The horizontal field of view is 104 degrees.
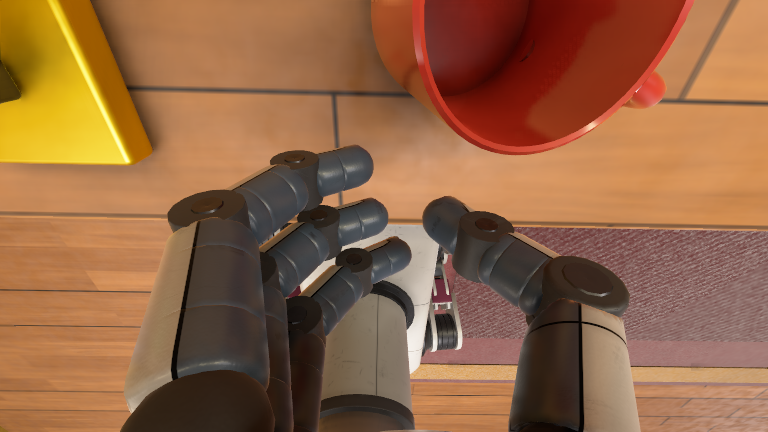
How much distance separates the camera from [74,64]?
14.7cm

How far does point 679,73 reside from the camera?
0.170 meters

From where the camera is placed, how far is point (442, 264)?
850 mm

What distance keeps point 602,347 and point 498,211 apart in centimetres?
16.0

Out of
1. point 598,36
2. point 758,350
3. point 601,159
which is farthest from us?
point 758,350

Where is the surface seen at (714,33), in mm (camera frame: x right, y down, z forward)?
(174, -96, 159)

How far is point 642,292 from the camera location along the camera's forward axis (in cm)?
133.3

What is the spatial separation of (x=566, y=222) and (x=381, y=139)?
153mm

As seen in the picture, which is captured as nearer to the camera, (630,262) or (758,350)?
(630,262)

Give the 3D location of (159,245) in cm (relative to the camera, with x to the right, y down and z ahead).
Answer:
(-92.0, 12.1, 124.0)

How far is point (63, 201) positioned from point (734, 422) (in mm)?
3616

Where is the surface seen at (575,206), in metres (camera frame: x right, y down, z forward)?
(0.138, -0.007, 0.218)

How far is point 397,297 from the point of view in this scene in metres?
0.581

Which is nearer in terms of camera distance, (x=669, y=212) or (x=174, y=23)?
(x=174, y=23)

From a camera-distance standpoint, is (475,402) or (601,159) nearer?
(601,159)

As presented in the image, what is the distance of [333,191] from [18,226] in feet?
5.838

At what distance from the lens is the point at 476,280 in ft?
0.365

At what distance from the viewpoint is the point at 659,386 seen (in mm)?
1859

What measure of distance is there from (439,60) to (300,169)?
0.100m

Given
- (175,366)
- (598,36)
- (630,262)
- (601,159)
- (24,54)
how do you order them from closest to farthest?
(175,366) < (598,36) < (24,54) < (601,159) < (630,262)

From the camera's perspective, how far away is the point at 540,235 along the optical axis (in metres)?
1.158

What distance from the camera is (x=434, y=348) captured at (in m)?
0.772

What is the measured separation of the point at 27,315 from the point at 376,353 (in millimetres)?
2033
